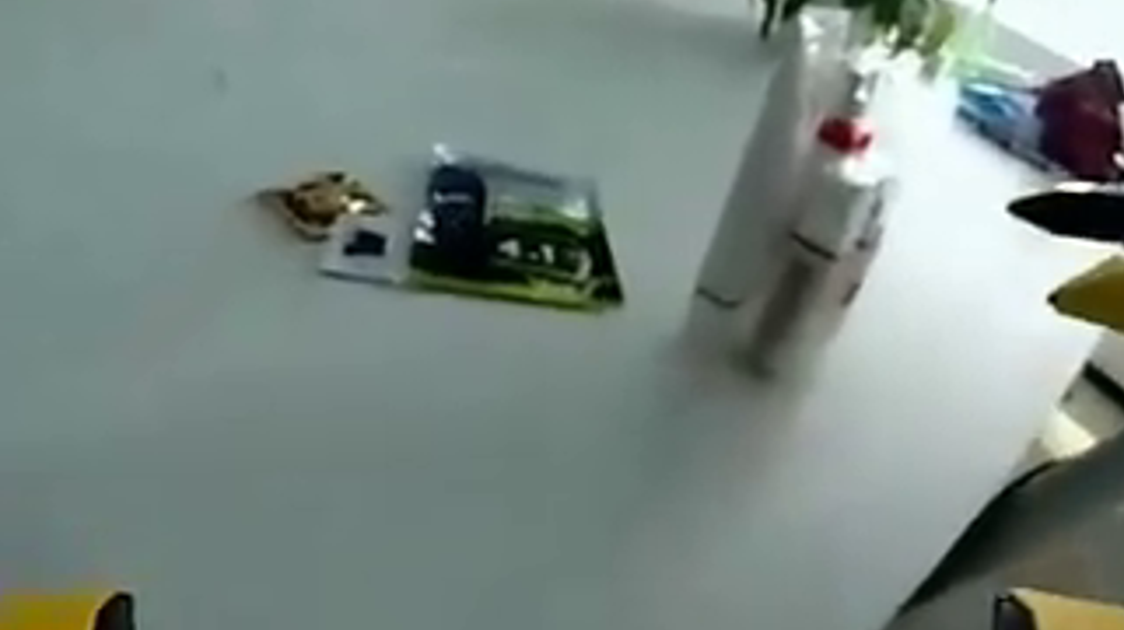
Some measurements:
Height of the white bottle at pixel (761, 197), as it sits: 17.5cm
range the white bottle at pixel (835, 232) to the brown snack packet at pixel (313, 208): 29.3cm
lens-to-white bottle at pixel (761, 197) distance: 34.4cm
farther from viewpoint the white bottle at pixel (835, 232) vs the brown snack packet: the brown snack packet
